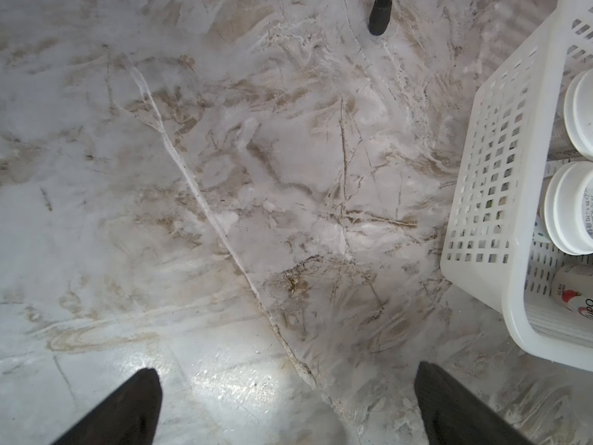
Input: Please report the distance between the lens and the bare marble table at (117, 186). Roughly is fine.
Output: 0.21 meters
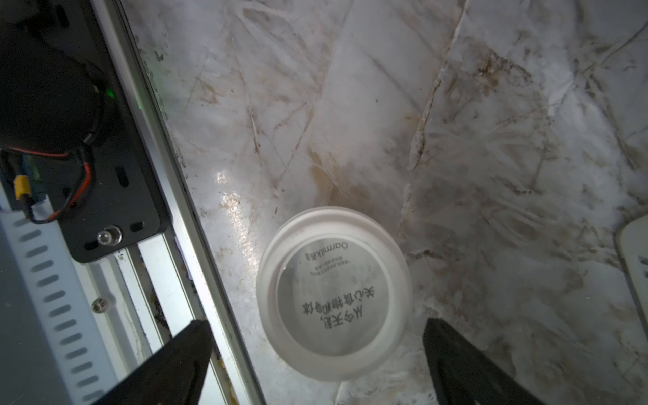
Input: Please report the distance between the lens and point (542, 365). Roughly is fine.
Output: 0.18 meters
